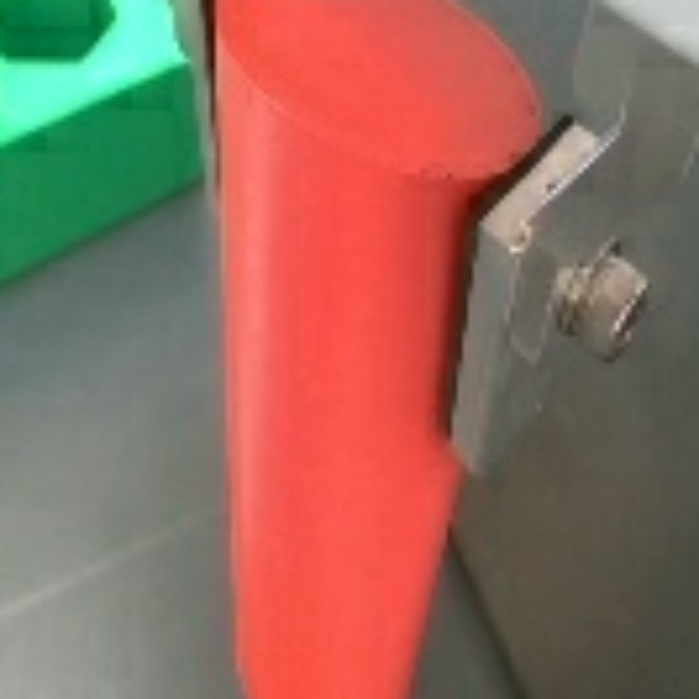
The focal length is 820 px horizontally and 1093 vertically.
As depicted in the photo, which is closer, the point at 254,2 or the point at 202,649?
the point at 254,2

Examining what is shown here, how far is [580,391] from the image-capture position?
26.4 cm

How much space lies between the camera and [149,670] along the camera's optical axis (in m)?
0.257

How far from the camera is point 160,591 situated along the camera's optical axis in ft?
0.887

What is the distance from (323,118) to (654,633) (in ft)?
0.574

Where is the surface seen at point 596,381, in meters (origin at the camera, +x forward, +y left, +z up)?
(0.262, -0.078, -0.008)

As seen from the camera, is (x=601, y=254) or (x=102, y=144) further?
(x=102, y=144)

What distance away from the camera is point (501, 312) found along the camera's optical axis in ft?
0.386

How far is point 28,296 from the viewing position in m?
0.324

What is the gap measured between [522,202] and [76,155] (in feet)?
0.798

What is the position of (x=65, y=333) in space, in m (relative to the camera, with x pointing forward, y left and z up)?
(0.317, 0.110, 0.004)

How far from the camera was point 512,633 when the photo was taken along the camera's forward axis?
0.265 meters

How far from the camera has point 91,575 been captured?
0.270m

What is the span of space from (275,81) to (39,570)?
0.194m

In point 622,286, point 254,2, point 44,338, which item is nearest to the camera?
point 622,286

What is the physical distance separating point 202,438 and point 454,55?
192 mm

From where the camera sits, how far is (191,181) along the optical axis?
36.0 centimetres

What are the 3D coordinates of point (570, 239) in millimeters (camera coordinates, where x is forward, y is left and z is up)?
(113, -30, 11)

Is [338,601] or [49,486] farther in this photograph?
[49,486]

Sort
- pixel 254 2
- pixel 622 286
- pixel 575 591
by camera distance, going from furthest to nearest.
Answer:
pixel 575 591 → pixel 254 2 → pixel 622 286

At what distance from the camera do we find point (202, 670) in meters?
0.259

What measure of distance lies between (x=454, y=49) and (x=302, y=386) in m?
0.048

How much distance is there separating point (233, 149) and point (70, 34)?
266 mm
